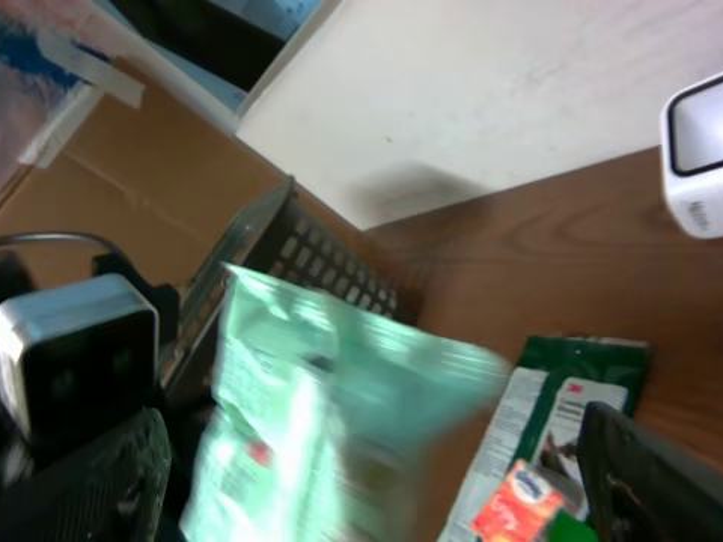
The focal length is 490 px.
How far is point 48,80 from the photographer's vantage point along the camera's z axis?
86.0cm

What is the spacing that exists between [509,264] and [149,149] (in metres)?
0.71

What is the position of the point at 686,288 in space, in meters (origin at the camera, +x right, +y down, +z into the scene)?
(0.287, 0.015, 0.427)

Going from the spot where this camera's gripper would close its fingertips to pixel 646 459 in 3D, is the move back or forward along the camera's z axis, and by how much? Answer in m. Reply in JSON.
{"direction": "back", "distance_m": 0.022}

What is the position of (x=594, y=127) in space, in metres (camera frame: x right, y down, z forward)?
(0.277, -0.171, 0.575)

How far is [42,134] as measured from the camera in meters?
0.85

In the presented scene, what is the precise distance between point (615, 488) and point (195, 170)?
1.00 metres

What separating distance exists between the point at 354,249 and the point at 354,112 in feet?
1.27

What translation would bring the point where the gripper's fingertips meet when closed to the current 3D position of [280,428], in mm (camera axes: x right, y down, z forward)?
(-20, 4, 25)

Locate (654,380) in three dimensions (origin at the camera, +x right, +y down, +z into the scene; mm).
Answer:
(244, 91, 403)

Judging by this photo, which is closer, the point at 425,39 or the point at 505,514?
the point at 505,514

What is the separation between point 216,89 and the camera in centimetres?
100.4

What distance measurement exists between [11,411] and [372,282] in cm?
56.3

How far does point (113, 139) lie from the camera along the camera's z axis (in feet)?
2.98

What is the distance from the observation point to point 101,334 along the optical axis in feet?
0.52

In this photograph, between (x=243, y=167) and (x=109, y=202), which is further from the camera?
(x=243, y=167)

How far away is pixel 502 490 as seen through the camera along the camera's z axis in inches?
16.07

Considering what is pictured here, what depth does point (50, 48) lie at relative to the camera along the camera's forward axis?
0.86 metres

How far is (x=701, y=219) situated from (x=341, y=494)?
44.5 cm

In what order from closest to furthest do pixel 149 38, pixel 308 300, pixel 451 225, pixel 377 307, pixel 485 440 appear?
pixel 308 300 → pixel 485 440 → pixel 377 307 → pixel 451 225 → pixel 149 38

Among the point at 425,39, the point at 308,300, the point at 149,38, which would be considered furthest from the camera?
the point at 149,38

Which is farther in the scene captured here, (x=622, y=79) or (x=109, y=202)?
(x=109, y=202)

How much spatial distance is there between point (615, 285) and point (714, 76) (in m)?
0.20

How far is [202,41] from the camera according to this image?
3.046 feet

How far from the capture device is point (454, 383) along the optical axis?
0.375ft

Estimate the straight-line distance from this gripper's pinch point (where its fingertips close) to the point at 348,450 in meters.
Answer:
0.01

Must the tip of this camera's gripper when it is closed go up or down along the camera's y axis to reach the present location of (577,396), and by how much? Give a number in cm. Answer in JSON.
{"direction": "down", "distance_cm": 7.8}
